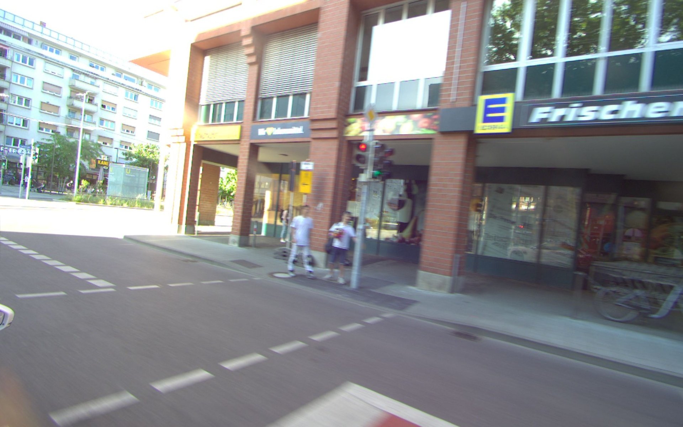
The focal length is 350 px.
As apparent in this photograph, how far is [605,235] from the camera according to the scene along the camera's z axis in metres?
10.9

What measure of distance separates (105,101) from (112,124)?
3.98 meters

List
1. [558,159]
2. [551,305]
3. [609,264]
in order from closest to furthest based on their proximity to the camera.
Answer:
[551,305]
[558,159]
[609,264]

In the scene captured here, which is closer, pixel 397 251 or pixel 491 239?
pixel 491 239

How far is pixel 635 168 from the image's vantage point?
374 inches

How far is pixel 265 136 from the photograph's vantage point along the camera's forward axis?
39.9 feet

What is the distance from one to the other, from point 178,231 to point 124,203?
71.6 ft

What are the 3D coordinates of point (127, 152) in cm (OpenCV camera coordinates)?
(-3094, -973, 5046)

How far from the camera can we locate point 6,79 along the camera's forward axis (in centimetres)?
4679

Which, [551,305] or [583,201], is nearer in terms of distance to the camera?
[551,305]

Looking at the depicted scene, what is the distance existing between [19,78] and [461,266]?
64.6m

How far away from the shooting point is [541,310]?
760cm

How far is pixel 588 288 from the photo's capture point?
11.0 metres

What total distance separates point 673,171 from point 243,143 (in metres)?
13.0

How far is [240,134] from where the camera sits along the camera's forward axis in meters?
12.8

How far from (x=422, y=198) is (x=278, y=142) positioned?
5570mm

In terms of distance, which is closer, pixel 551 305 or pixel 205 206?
pixel 551 305

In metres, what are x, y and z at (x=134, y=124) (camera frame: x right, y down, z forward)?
(-36.13, -16.35, 60.71)

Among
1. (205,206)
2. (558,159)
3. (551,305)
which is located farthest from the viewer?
(205,206)

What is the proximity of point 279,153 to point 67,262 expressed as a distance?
8229 millimetres

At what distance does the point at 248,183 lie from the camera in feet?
41.7

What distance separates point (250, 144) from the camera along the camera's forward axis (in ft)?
41.4

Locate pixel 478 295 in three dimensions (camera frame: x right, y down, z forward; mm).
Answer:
(3270, 1675, 8497)
